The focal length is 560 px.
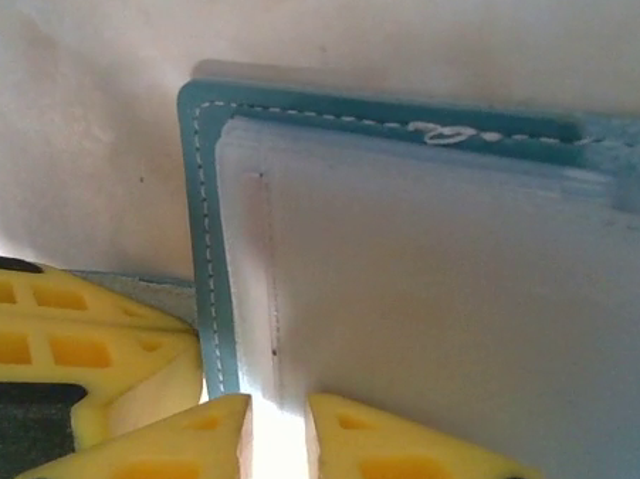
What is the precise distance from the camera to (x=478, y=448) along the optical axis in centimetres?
7.3

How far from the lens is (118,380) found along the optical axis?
0.086 meters

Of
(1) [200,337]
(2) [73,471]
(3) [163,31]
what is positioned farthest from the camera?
(1) [200,337]

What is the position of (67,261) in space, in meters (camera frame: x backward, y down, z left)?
(-0.132, 0.005, 0.061)

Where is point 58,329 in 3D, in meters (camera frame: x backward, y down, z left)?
(-0.092, 0.015, 0.044)

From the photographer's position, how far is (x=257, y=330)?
0.315 ft

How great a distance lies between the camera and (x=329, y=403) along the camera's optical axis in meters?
0.086

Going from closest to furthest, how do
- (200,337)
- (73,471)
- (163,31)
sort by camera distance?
(73,471) < (163,31) < (200,337)

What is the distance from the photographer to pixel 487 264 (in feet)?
0.233

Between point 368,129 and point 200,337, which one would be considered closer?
point 368,129

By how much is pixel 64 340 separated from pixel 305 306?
0.041 m

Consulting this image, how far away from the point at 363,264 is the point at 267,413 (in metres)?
0.040

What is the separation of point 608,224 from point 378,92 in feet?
0.103

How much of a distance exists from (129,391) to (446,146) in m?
0.058

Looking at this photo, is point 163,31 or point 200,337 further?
point 200,337

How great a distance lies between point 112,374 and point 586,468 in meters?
0.068

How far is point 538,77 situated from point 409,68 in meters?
0.015

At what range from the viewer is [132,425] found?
0.284 feet

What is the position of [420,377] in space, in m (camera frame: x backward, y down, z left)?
(-0.082, 0.020, -0.014)

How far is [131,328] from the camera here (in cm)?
10.3

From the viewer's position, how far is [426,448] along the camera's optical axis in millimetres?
73

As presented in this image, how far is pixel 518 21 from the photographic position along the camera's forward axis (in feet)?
0.203

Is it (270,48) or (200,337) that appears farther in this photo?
(200,337)
